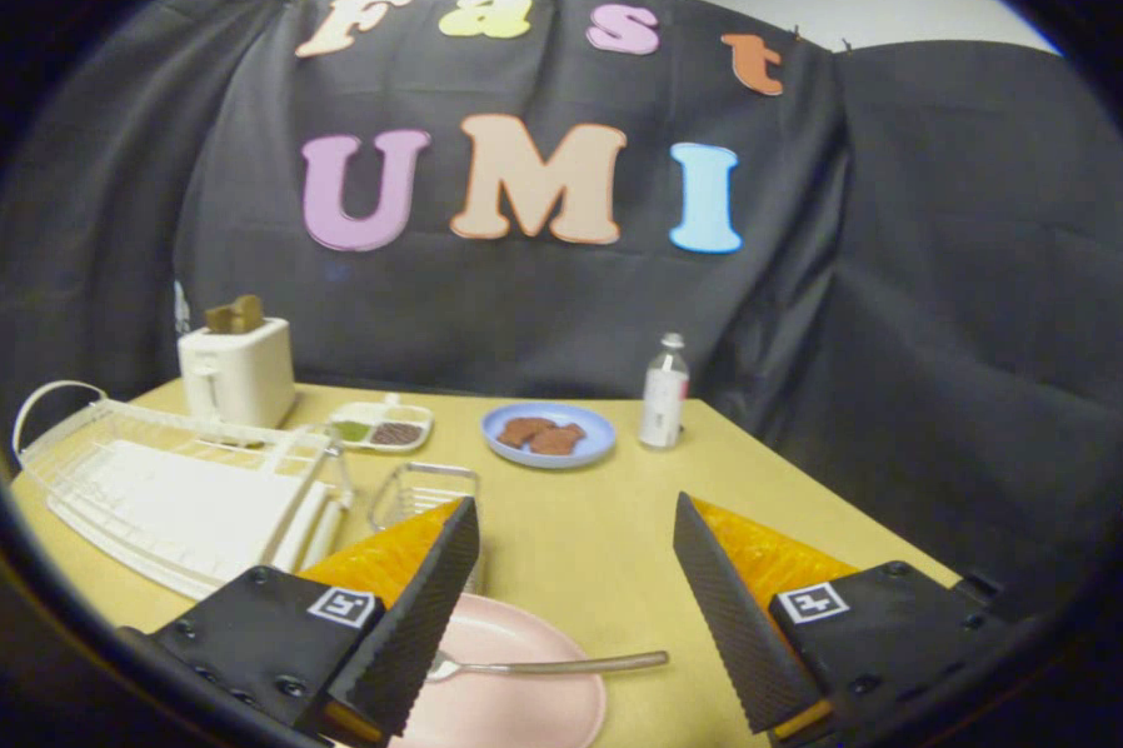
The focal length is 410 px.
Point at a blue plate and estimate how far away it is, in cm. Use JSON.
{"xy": [594, 445], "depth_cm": 57.5}
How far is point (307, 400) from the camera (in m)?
0.637
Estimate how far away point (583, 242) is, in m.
0.915
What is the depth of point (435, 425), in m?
0.636
